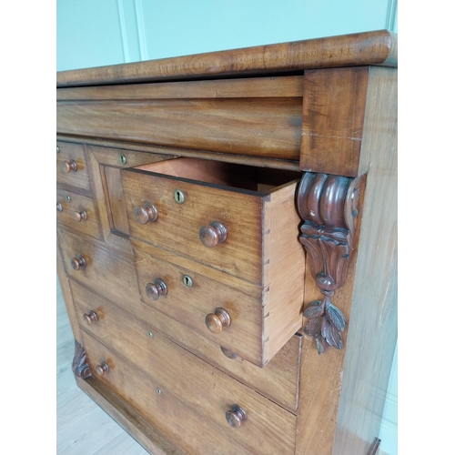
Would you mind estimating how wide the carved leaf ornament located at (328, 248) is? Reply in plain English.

A gripper closing on the carved leaf ornament located at (328, 248) needs an opening of about 8.6 cm.

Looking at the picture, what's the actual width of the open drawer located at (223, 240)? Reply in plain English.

From the image, the width of the open drawer located at (223, 240) is estimated at 36.2 cm.

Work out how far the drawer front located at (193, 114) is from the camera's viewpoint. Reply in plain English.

Relative to the camera, the drawer front located at (193, 114) sits at a depth of 107.0 cm.

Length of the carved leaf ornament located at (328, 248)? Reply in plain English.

The overall length of the carved leaf ornament located at (328, 248) works out to 32.0 cm.

